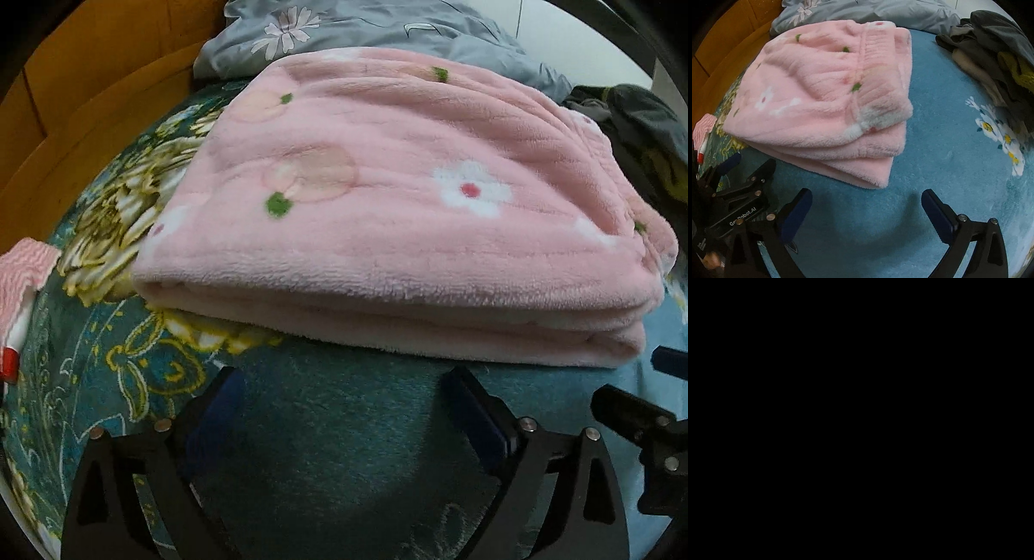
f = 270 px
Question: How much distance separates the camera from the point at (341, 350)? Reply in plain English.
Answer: Along the camera's viewing axis, the point at (341, 350) is 4.3 in out.

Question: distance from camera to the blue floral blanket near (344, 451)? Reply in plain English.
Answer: The blue floral blanket near (344, 451) lies at roughly 3.5 in from the camera.

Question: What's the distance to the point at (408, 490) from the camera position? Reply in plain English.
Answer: In this image, the depth of the point at (408, 490) is roughly 3.1 in.

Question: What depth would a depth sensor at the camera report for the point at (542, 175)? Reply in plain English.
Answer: The range from the camera to the point at (542, 175) is 4.0 in.

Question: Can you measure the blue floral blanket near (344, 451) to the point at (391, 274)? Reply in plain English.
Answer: The segment joining the blue floral blanket near (344, 451) and the point at (391, 274) has a length of 2.7 in.

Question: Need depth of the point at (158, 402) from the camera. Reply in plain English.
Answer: Seen from the camera, the point at (158, 402) lies at a depth of 3.9 in.

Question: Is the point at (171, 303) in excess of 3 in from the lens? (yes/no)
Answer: yes

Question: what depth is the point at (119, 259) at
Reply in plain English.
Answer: The depth at the point at (119, 259) is 6.0 in.

